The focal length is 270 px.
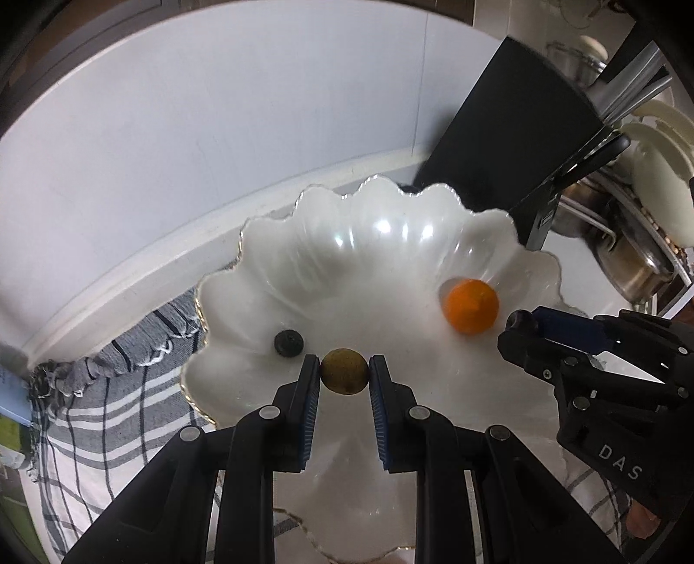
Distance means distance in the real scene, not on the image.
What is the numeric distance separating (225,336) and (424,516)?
0.158 metres

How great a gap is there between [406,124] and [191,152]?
0.788ft

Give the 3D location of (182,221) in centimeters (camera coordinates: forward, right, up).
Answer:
(21.0, -15.1, 6.8)

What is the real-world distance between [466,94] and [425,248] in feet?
0.844

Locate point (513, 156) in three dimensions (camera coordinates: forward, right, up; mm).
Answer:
(174, 147, 120)

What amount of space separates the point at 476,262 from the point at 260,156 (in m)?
0.222

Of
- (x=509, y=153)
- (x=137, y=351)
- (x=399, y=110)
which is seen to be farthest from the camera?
(x=399, y=110)

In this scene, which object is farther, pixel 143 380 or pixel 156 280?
pixel 156 280

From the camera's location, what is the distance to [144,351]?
0.200 metres

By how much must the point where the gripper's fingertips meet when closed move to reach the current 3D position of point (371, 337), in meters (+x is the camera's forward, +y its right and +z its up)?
(0.080, 0.022, 0.001)

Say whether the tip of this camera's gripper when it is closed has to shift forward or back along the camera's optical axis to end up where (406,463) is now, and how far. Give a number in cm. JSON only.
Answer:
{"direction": "back", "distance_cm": 6.5}

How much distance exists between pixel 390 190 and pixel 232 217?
0.152 m

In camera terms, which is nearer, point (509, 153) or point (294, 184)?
point (509, 153)

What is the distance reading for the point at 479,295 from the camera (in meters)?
0.189

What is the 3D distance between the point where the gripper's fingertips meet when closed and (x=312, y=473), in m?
0.076

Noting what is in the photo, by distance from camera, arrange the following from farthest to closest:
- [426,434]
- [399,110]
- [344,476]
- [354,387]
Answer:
[399,110] > [344,476] > [354,387] > [426,434]

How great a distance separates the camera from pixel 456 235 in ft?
0.751

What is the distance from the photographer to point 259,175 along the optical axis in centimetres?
22.7

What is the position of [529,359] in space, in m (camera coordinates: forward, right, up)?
(0.101, 0.088, -0.030)

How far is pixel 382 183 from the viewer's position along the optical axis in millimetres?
228

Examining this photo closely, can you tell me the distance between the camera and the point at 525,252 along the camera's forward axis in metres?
0.194

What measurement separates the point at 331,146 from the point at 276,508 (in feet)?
0.977

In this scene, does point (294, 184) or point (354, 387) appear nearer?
point (354, 387)

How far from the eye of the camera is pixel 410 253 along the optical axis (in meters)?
0.243

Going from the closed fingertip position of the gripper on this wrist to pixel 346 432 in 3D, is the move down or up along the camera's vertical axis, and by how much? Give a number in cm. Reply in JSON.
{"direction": "down", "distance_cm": 5.9}

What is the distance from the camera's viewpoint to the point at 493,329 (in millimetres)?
202

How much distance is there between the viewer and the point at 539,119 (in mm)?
131
